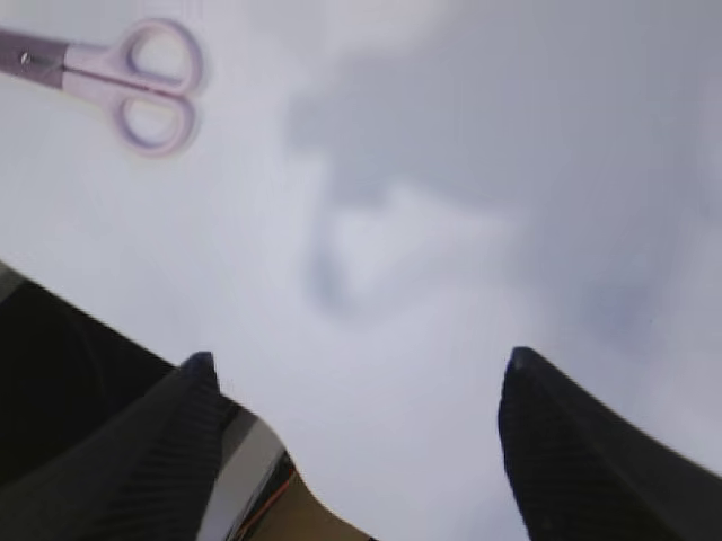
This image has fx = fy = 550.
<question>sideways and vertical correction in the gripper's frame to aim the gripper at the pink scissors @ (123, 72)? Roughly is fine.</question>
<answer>It's 4 in left and 2 in up.</answer>
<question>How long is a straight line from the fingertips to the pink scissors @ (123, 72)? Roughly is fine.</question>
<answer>About 7 in straight-line.</answer>
